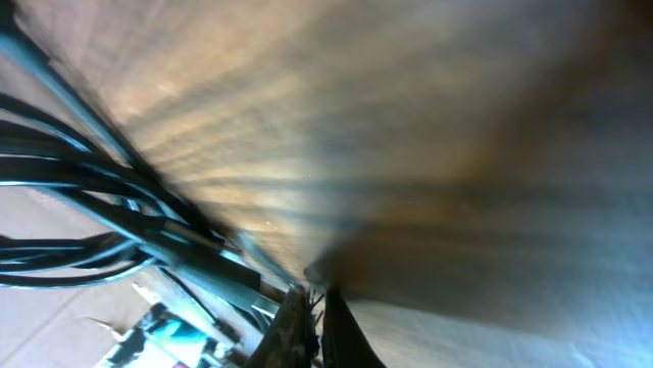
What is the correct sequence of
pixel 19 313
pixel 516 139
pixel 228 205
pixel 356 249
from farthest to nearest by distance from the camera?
pixel 19 313 → pixel 228 205 → pixel 356 249 → pixel 516 139

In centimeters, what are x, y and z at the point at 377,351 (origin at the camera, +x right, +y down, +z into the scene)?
(1.8, 5.8, 11.3)

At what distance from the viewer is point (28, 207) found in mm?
658

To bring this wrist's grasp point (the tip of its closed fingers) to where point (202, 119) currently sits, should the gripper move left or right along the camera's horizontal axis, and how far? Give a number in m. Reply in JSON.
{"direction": "left", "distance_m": 0.024}

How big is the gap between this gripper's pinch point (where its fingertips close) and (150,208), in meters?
0.064

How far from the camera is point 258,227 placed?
0.295 ft

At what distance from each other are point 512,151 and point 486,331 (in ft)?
0.148

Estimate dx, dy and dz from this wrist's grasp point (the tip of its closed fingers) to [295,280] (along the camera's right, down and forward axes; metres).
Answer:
(-0.009, -0.004, 0.008)

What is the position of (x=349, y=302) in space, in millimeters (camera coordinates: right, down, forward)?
(7, 33, 91)

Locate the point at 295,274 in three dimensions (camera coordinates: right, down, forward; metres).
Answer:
(-0.008, 0.028, 0.099)

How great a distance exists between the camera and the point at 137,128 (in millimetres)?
86

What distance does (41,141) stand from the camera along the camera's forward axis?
9.8 centimetres

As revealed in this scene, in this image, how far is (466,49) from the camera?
0.099 feet

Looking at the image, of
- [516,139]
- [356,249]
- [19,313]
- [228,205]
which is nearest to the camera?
[516,139]

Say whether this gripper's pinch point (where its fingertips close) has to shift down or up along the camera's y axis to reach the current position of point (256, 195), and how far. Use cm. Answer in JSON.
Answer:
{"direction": "up", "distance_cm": 3.2}

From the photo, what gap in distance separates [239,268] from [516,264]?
0.081m

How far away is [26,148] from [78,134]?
0.016 meters

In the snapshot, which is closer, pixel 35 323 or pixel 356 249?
pixel 356 249

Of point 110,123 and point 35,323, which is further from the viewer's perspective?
point 35,323

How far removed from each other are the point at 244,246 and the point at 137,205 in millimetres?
40

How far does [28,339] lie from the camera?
0.677 m

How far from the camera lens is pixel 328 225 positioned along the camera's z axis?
0.224 feet

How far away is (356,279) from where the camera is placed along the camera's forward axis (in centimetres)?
7.8

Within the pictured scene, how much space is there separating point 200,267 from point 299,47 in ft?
0.262

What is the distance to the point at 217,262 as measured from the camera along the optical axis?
0.102m

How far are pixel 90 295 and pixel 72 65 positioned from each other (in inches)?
34.15

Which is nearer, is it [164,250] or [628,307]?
[628,307]
